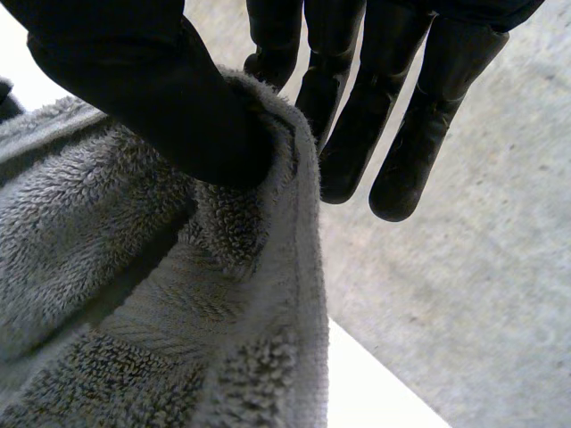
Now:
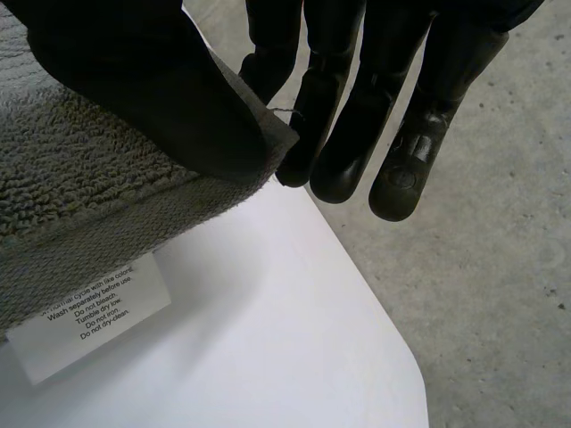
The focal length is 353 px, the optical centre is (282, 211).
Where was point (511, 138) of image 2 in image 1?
[476, 254]
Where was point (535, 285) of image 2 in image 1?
[544, 361]
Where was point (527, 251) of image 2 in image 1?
[525, 334]
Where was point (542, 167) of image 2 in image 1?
[507, 269]
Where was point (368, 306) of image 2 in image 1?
[416, 414]
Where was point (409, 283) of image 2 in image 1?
[444, 382]
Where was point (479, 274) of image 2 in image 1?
[496, 362]
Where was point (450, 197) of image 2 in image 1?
[449, 306]
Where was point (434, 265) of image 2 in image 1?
[459, 362]
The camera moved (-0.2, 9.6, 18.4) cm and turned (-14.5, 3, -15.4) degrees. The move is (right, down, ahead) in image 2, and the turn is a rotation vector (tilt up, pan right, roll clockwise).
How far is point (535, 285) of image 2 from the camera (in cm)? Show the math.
Match in image 1: (544, 361)
Lens distortion: small
Corrected for the turn = (544, 361) rotated by (14.5, -3, 15.4) degrees = (464, 315)
Disparity in x = 464 - 535 = -71 px
Pixels from centre = 464 - 282 = 182 px
Depth = (focal length * move right - pixels from centre * move ahead) / disparity = (353 * (-0.2) - 182 * 18.4) / (-71) = (-70.6 - 3348.8) / (-71) = -3419.4 / (-71) = 48.2 cm
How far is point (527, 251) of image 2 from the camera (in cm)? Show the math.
Match in image 1: (525, 334)
Lens distortion: small
Corrected for the turn = (525, 334) rotated by (14.5, -3, 15.4) degrees = (458, 290)
Disparity in x = 458 - 527 = -69 px
Pixels from centre = 458 - 282 = 176 px
Depth = (focal length * move right - pixels from centre * move ahead) / disparity = (353 * (-0.2) - 176 * 18.4) / (-69) = (-70.6 - 3238.4) / (-69) = -3309 / (-69) = 48.0 cm
